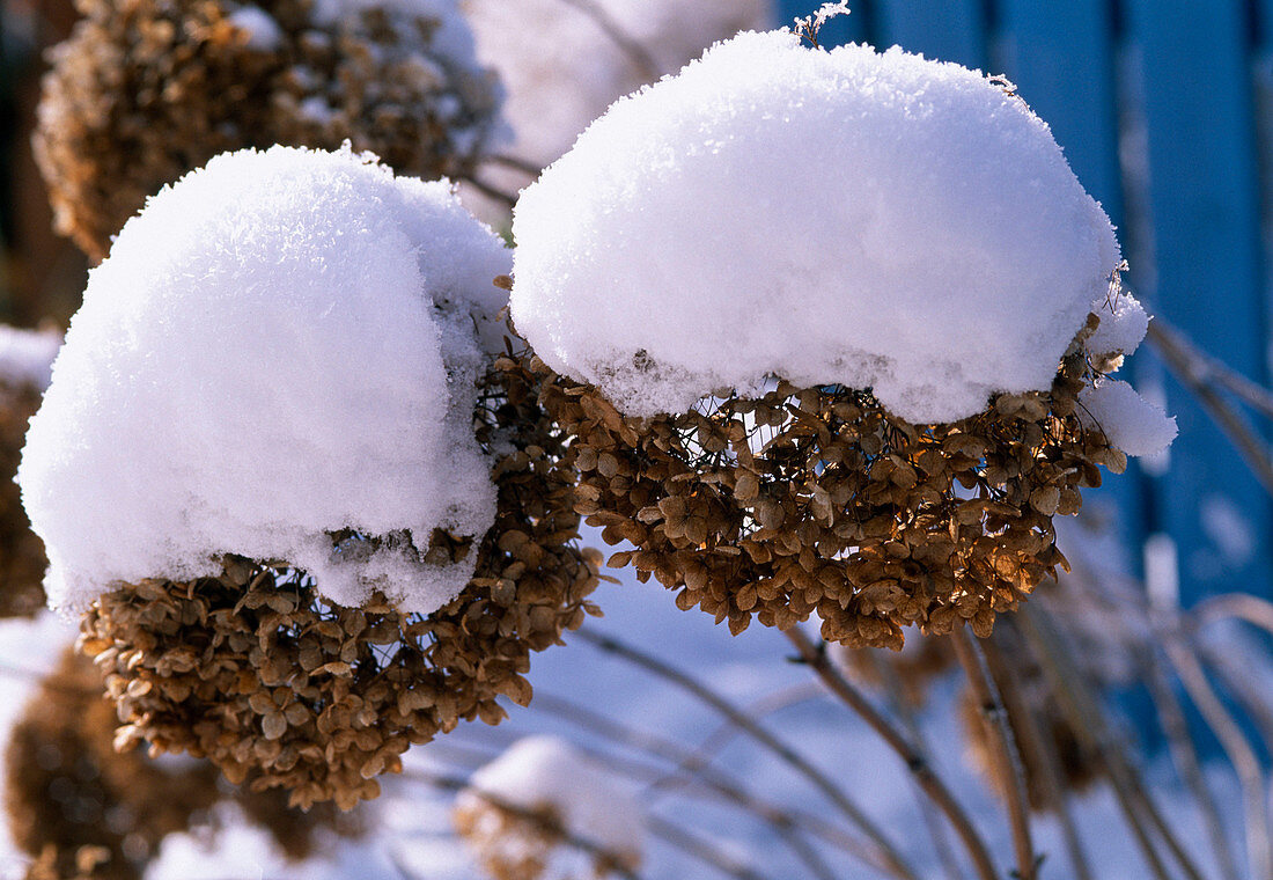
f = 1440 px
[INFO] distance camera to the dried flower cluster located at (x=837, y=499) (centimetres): 37.2
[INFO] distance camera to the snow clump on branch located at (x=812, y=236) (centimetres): 36.1
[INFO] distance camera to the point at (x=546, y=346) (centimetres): 39.0
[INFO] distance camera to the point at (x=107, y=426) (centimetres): 41.5
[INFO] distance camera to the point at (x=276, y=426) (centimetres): 40.1
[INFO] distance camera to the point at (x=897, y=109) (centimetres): 36.9
